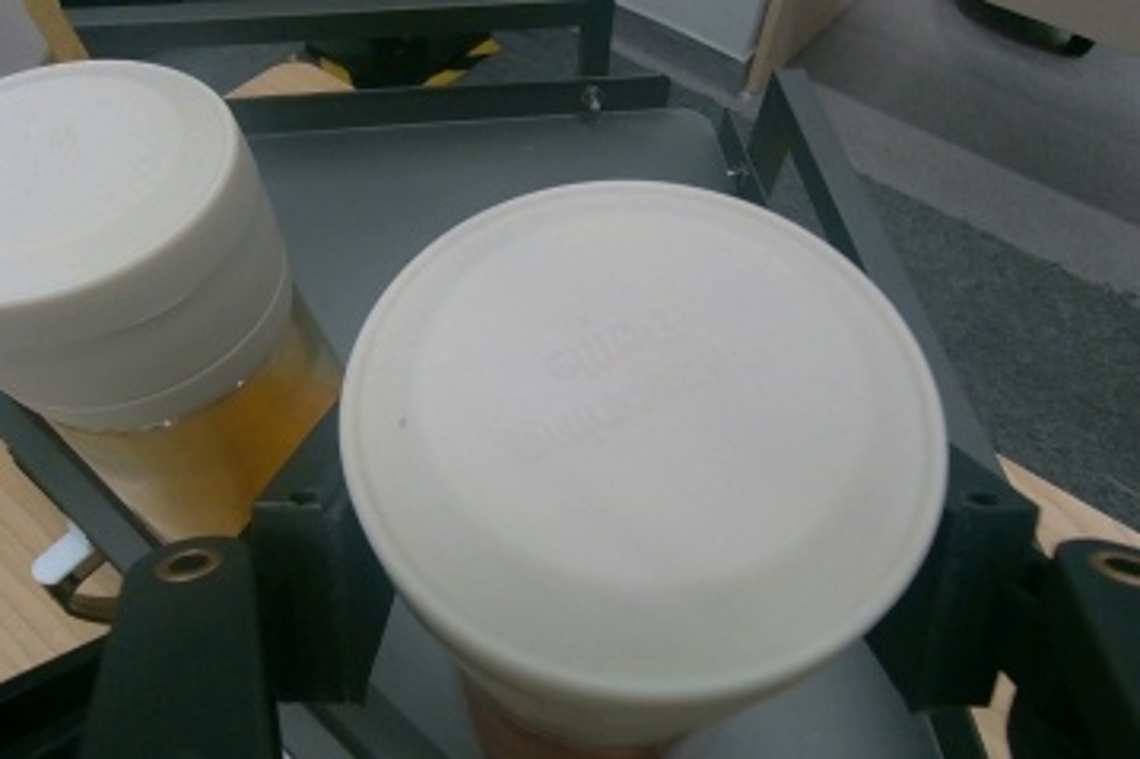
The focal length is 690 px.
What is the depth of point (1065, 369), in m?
1.17
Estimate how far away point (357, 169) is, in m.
0.29
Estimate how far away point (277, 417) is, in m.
0.14
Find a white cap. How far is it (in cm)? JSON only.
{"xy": [80, 246], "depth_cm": 9.5}
